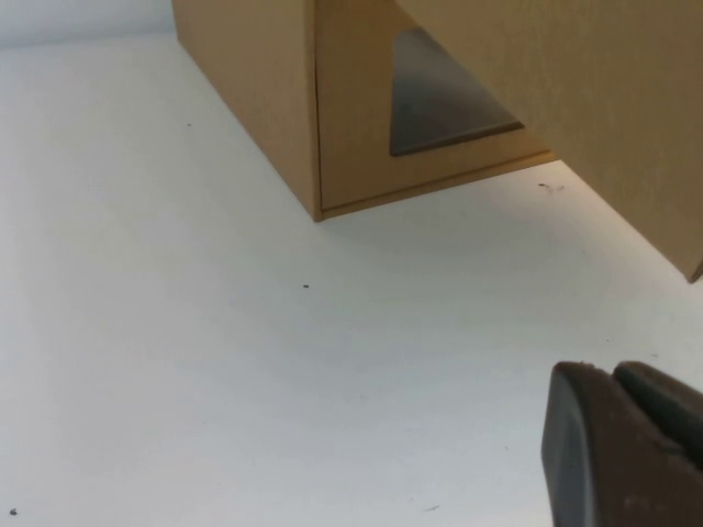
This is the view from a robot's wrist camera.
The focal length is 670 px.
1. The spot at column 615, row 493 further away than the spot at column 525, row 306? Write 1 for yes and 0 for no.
0
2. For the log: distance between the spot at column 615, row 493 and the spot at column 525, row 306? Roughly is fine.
approx. 276 mm
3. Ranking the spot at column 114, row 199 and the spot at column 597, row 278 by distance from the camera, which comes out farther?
the spot at column 114, row 199
